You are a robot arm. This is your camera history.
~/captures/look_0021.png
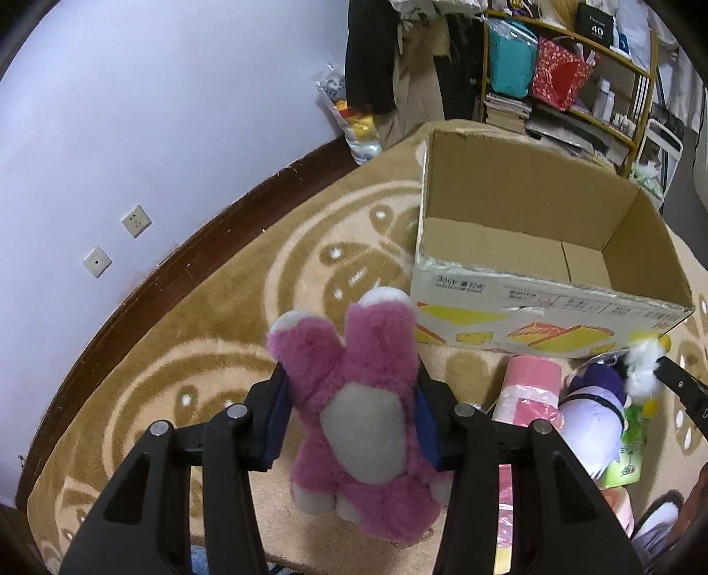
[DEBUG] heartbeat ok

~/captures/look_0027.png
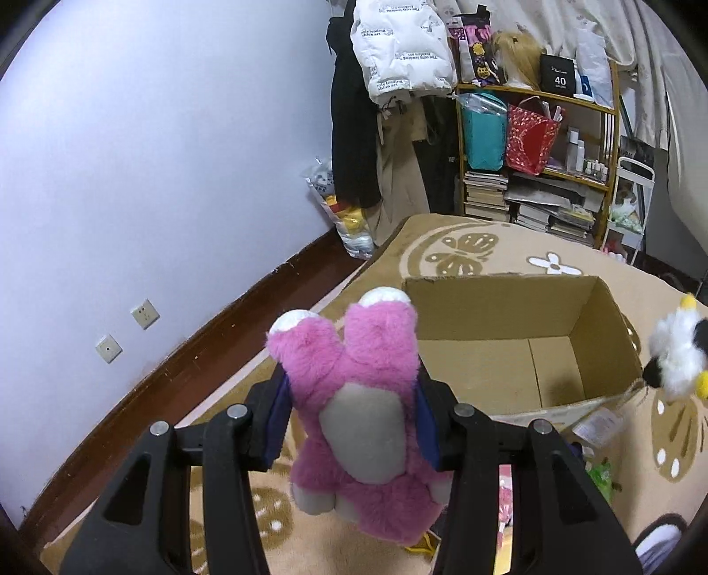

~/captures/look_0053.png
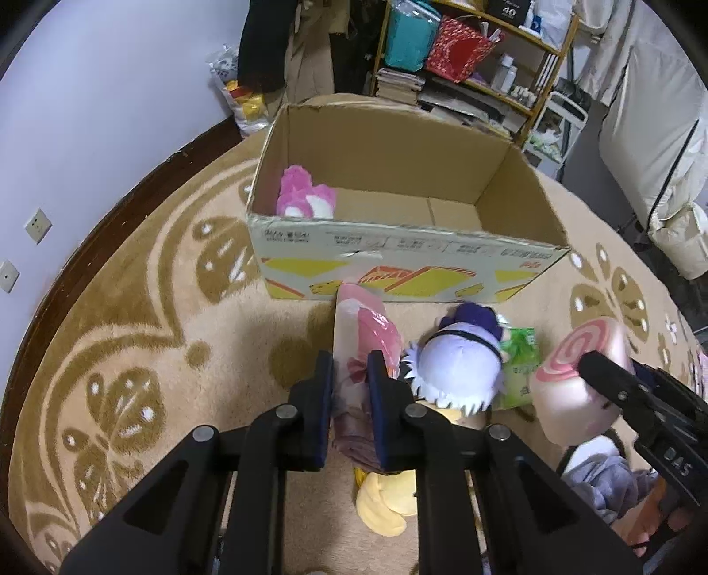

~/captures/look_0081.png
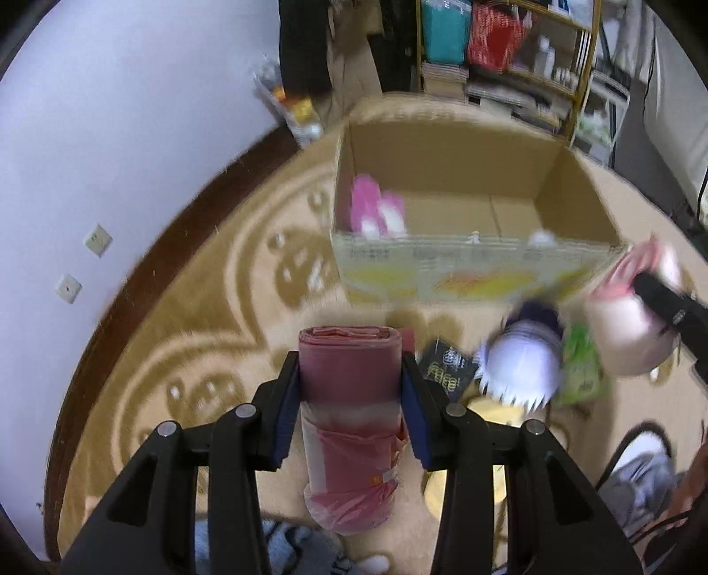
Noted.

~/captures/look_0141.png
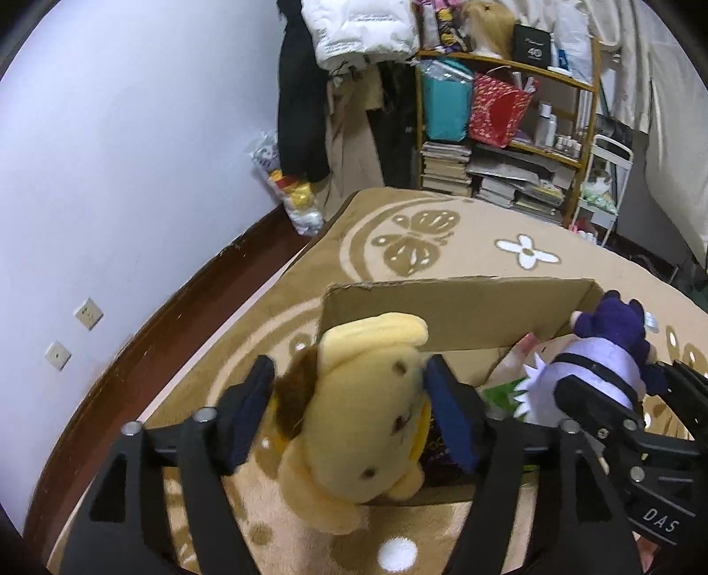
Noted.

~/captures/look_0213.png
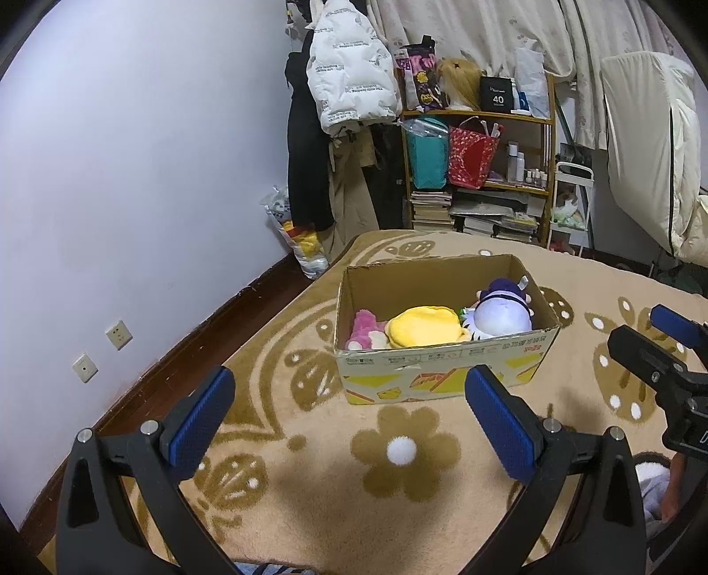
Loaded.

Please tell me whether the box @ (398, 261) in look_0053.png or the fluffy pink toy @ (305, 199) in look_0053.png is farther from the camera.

the fluffy pink toy

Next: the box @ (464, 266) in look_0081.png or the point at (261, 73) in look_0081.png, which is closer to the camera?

the box @ (464, 266) in look_0081.png

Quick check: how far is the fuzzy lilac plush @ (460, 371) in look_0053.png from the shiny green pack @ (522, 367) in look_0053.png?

8.1 centimetres

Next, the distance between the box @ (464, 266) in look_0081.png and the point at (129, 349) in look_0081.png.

39.0 centimetres

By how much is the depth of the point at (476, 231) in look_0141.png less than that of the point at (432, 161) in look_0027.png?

66.1 centimetres

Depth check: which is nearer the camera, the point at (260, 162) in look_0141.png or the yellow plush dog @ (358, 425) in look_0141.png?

the yellow plush dog @ (358, 425) in look_0141.png

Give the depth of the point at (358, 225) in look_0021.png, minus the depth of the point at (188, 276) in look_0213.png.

-66.2 centimetres

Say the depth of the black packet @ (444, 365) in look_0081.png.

20.4 centimetres

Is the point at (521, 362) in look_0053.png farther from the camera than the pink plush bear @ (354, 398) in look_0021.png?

yes

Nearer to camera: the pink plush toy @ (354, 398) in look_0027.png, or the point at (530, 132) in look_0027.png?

the pink plush toy @ (354, 398) in look_0027.png

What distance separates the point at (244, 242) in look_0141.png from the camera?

112.3 centimetres

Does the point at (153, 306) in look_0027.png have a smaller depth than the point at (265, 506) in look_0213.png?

no

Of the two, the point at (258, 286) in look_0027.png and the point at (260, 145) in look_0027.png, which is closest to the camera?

the point at (260, 145) in look_0027.png

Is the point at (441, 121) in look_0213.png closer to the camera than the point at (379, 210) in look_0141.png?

no

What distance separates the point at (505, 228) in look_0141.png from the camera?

41.4 centimetres

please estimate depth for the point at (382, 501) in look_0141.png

10.1 centimetres

